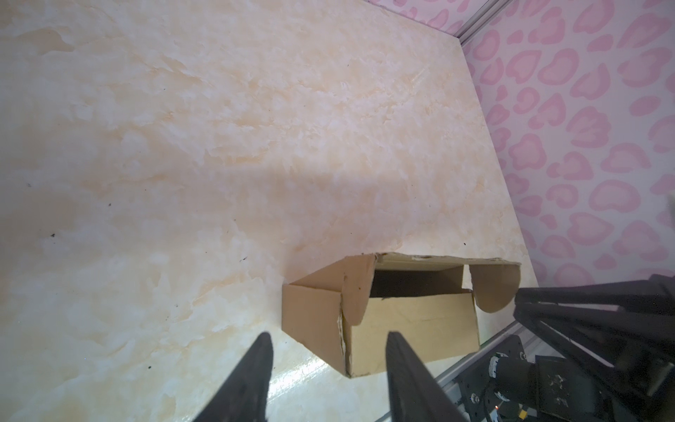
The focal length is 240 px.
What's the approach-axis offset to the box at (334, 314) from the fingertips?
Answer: ~2.5 inches
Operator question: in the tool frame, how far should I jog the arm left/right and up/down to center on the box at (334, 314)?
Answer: right: 0.2 inches / down: 2.2 inches
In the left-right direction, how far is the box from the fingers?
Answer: right: 0.2 inches
